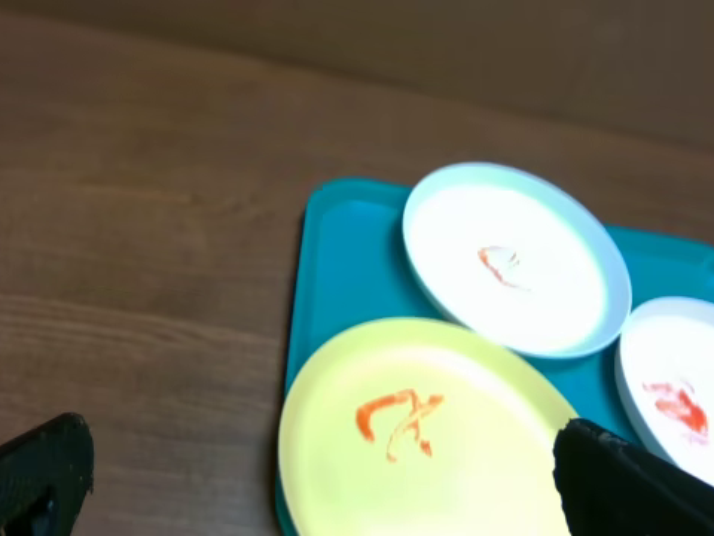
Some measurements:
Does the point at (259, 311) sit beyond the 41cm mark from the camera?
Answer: no
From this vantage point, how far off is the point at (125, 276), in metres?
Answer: 0.319m
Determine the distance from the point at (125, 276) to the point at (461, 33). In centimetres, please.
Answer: 43.6cm
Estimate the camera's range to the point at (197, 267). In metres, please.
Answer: 0.338m
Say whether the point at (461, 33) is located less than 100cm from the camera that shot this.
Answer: yes
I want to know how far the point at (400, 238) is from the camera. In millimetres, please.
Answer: 404mm
